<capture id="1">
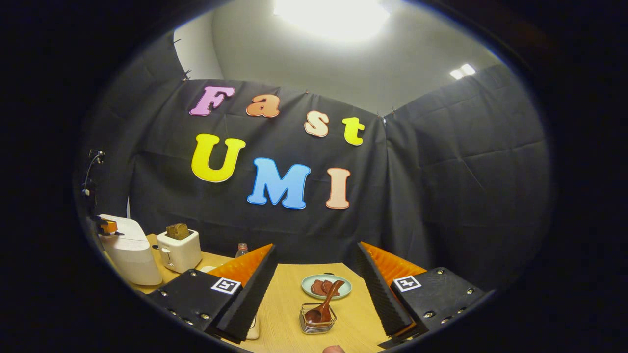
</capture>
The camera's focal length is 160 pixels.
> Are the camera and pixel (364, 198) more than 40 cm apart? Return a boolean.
true
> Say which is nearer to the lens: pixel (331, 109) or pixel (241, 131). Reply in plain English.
Measured from the camera, the closer of pixel (331, 109) and pixel (241, 131) is pixel (241, 131).
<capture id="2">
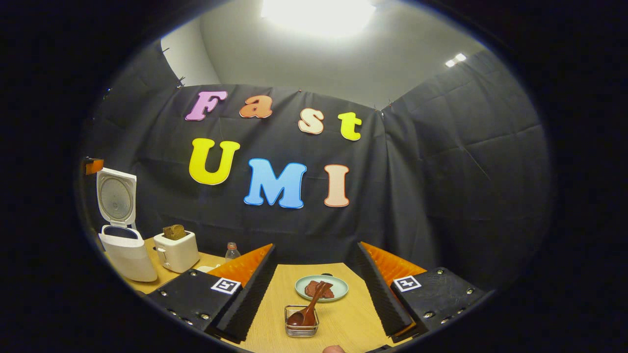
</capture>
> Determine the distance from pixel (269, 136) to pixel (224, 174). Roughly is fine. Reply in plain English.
A straight line from pixel (269, 136) to pixel (224, 174) would be 38 cm long.
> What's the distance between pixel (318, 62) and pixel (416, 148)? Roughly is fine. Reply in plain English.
The actual distance between pixel (318, 62) and pixel (416, 148) is close to 185 cm.
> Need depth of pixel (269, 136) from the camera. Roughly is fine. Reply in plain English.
The camera sees pixel (269, 136) at a depth of 92 cm.
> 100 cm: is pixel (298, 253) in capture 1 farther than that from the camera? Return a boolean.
false
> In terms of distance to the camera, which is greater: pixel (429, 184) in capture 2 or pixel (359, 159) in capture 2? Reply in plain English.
Between pixel (359, 159) in capture 2 and pixel (429, 184) in capture 2, the one that lies farther from the camera is pixel (359, 159) in capture 2.
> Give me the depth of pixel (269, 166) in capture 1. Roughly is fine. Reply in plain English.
The camera is separated from pixel (269, 166) in capture 1 by 89 cm.
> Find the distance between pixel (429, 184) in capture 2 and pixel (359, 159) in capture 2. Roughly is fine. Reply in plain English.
The straight-line distance between pixel (429, 184) in capture 2 and pixel (359, 159) in capture 2 is 50 cm.
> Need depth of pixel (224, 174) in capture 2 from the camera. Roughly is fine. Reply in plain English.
The picture puts pixel (224, 174) in capture 2 at a depth of 81 cm.
